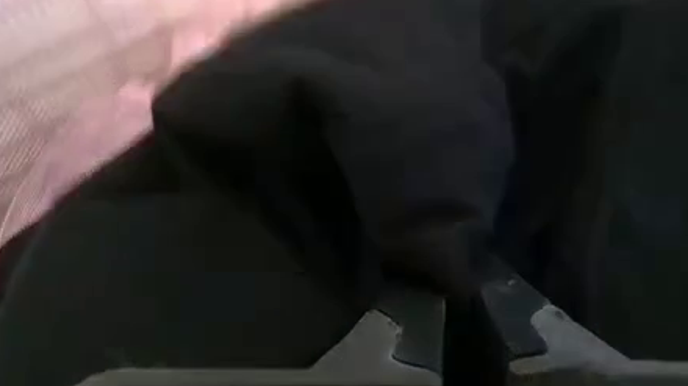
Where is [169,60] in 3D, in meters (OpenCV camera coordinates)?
(-0.079, -0.061, 0.237)

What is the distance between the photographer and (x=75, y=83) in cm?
21.5

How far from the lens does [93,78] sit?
0.719ft

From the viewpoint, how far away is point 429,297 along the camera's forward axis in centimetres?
7.8

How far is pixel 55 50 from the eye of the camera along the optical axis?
0.653 ft

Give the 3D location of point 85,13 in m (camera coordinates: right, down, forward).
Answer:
(-0.097, -0.068, 0.196)

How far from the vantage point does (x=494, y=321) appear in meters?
0.068

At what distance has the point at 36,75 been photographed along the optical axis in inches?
7.94

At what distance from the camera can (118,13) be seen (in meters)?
0.205

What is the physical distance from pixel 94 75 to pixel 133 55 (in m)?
0.018

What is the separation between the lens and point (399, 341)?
0.064m

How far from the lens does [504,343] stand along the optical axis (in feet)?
0.204

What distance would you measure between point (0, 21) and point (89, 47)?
3.4 cm

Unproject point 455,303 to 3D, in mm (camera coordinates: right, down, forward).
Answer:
(18, 17, 79)
